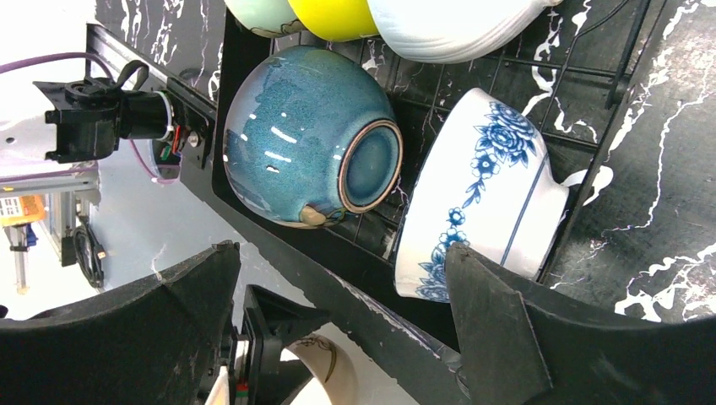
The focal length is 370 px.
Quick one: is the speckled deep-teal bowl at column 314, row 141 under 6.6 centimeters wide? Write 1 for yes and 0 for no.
0
